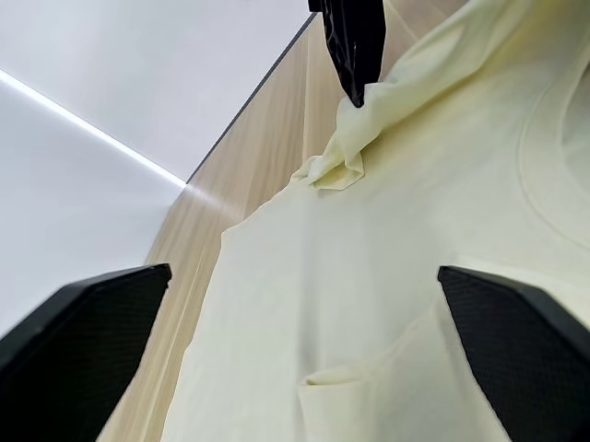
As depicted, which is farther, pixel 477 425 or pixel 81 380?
pixel 477 425

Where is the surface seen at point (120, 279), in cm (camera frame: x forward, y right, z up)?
(7.3, -4.7, -1.0)

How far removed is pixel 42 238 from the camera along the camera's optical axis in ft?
2.104

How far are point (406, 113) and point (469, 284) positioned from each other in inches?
6.80

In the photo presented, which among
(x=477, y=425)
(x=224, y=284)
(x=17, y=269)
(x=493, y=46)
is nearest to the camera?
(x=477, y=425)

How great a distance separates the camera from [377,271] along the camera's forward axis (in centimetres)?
18.1

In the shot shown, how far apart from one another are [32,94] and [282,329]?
3.120ft

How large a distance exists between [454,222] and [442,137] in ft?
0.229

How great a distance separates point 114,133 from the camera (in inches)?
31.72

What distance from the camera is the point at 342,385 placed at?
0.161 m

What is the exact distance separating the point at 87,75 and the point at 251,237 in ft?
2.322

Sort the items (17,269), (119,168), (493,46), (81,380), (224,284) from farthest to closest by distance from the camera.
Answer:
(119,168)
(17,269)
(224,284)
(493,46)
(81,380)

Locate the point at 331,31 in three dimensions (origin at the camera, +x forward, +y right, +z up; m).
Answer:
(0.187, 0.021, 0.140)

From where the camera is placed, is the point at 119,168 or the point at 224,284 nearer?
the point at 224,284

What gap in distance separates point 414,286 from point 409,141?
11.8 cm

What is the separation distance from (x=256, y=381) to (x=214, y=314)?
13.1 centimetres

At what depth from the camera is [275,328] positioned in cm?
23.1

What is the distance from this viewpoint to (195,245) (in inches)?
20.45

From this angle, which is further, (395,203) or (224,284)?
(224,284)

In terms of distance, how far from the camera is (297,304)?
0.735 ft

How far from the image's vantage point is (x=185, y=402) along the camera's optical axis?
11.38 inches

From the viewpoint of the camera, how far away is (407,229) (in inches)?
7.04

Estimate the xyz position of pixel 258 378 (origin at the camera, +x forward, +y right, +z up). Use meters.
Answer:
(0.219, -0.032, -0.108)
